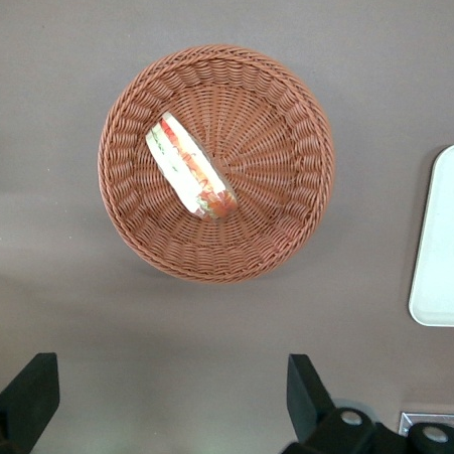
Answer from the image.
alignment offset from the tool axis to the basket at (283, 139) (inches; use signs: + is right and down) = [4.6, -4.6]
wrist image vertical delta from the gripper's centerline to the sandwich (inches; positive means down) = -2.9
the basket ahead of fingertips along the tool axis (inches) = 14.8
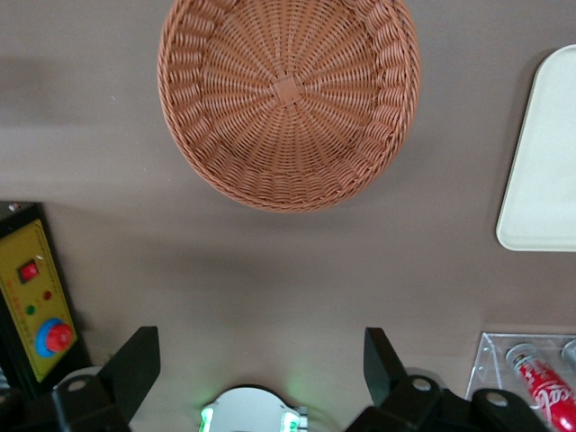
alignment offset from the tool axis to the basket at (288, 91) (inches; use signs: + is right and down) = [0.4, -6.5]
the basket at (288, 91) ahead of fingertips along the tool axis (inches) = 12.0
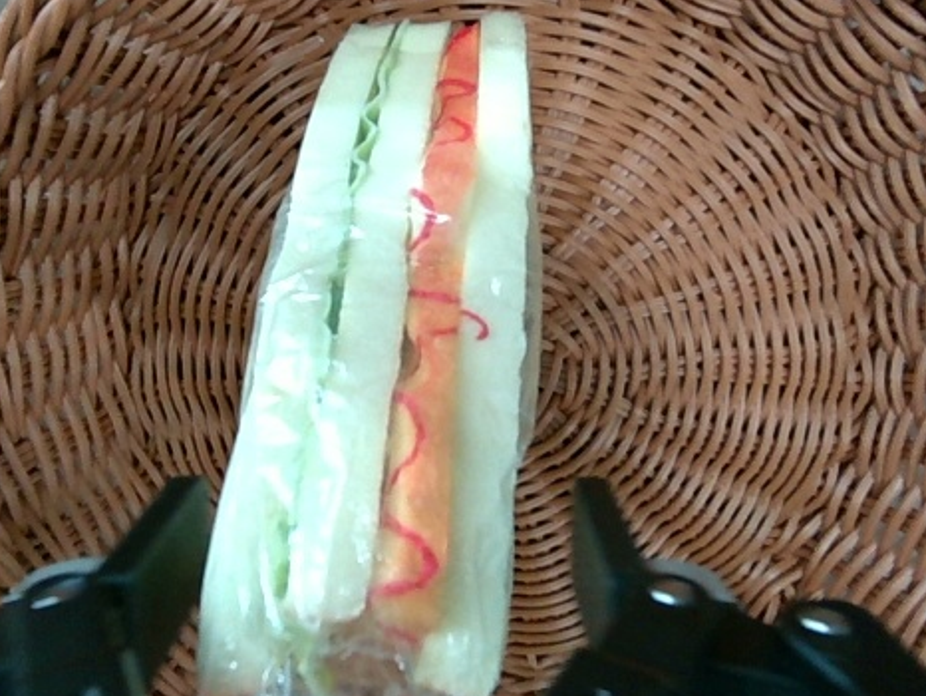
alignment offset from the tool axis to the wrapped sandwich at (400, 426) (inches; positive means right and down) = [0.1, -1.1]
